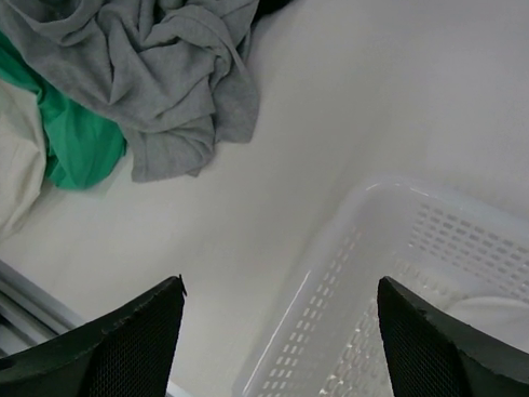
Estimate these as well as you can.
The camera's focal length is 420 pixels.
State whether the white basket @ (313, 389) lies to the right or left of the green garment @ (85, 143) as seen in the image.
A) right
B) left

A

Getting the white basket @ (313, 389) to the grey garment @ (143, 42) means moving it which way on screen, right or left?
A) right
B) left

B

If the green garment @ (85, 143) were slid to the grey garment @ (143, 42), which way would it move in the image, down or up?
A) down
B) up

B

